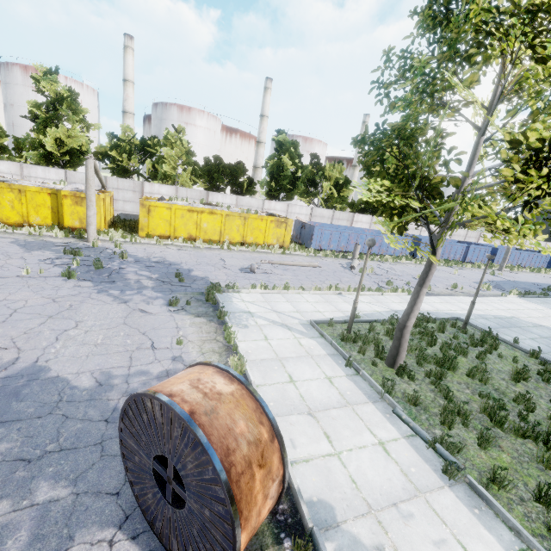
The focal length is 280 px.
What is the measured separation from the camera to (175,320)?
29.0 ft

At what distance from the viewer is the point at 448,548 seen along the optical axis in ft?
12.5

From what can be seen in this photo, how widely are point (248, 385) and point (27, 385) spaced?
5.08 metres

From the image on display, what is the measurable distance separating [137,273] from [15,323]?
5372mm

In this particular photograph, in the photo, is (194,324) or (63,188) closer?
(194,324)

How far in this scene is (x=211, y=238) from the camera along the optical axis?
70.3ft

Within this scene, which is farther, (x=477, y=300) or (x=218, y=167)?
(x=218, y=167)

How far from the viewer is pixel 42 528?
3.37 meters

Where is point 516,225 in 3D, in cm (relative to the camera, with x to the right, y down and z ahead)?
(499, -104, 569)

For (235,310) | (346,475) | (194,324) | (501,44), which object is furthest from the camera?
(235,310)

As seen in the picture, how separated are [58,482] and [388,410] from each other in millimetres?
6165

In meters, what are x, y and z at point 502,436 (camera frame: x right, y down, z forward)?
(4.99, 3.55, 6.05)

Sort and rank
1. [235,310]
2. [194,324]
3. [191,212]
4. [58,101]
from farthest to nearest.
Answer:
1. [58,101]
2. [191,212]
3. [235,310]
4. [194,324]

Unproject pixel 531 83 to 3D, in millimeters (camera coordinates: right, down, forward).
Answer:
(4801, -3607, 5164)

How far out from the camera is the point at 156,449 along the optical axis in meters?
3.14

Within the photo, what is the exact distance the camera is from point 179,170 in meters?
52.2

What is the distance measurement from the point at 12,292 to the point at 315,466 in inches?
417

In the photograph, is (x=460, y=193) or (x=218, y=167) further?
(x=218, y=167)

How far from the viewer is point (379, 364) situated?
26.8 feet

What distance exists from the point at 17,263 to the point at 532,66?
17074mm

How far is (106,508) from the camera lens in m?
3.66

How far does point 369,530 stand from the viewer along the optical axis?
12.7 ft

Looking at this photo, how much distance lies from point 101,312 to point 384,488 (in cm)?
862
